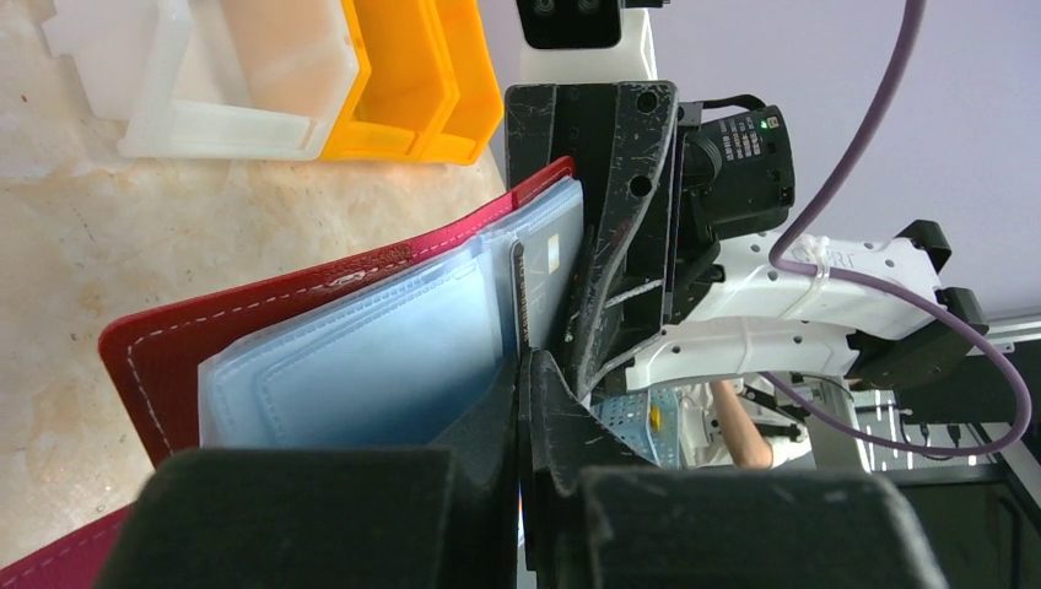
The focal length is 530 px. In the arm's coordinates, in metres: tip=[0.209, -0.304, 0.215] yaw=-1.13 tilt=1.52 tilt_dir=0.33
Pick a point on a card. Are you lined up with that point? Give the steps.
Card: at (521, 295)
Going straight down, the gripper lands at: (102, 454)
Gap right in the picture ≈ -0.013 m (measured in the arm's xy plane; from this camera angle, the point appears right of the landing spot)
Gap up in the picture ≈ 0.015 m
Picture right, in the arm's axes = (cos(yaw), sin(yaw)) = (cos(-1.13), sin(-1.13)) = (0.427, -0.904)
Picture up, in the arm's axes = (-sin(yaw), cos(yaw)) = (0.904, 0.427)
Move = gap right · picture right + gap up · picture up = -0.013 · (0.427, -0.904) + 0.015 · (0.904, 0.427) = (0.008, 0.018) m
Target = tip + move = (0.209, -0.304) + (0.008, 0.018) = (0.217, -0.286) m
Distance to move = √(0.008² + 0.018²) = 0.01970 m
Lined up (within 0.02 m)? 0.01970 < 0.02, so yes
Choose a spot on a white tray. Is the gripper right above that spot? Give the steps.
White tray: at (209, 129)
Going straight down, the gripper lands at: (102, 454)
Gap right in the picture ≈ -0.037 m (measured in the arm's xy plane; from this camera angle, the point appears right of the landing spot)
Gap up in the picture ≈ 0.145 m
Picture right, in the arm's axes = (cos(yaw), sin(yaw)) = (cos(-1.13), sin(-1.13)) = (0.427, -0.904)
Picture up, in the arm's axes = (-sin(yaw), cos(yaw)) = (0.904, 0.427)
Move = gap right · picture right + gap up · picture up = -0.037 · (0.427, -0.904) + 0.145 · (0.904, 0.427) = (0.115, 0.095) m
Target = tip + move = (0.209, -0.304) + (0.115, 0.095) = (0.324, -0.209) m
Distance to move = √(0.115² + 0.095²) = 0.149 m
Lined up (within 0.02 m)? 0.149 ≥ 0.02, so no
